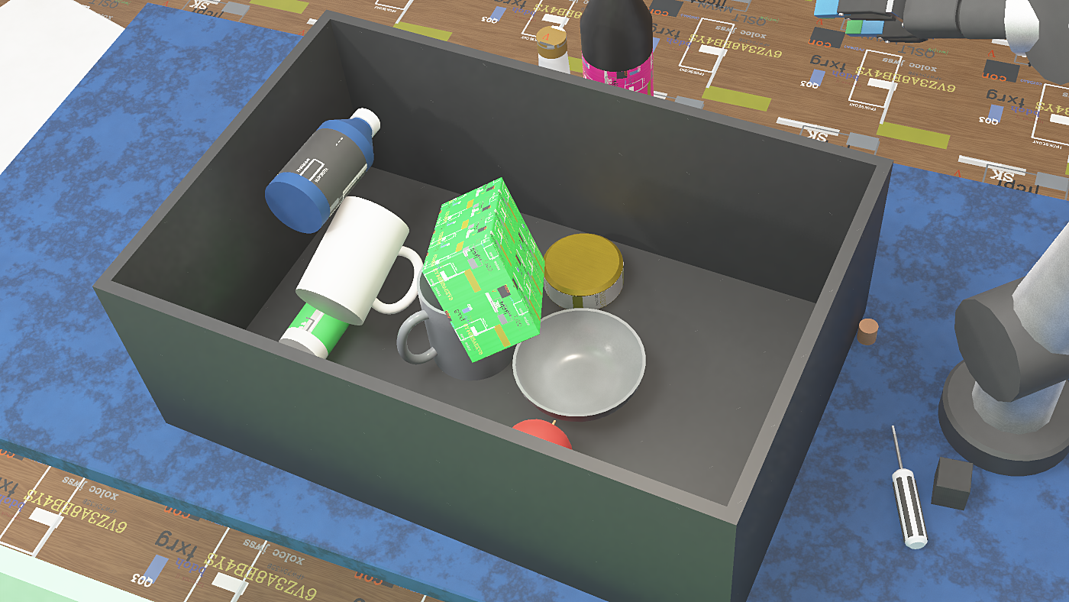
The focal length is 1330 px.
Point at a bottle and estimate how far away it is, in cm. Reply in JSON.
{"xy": [323, 172], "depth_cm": 128.4}
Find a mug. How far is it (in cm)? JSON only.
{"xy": [357, 263], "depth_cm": 129.3}
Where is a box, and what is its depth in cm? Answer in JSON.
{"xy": [486, 270], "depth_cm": 109.7}
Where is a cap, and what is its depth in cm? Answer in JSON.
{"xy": [867, 331], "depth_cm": 131.8}
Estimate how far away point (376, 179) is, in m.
1.53
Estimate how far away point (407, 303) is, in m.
1.34
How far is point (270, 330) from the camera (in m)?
1.40
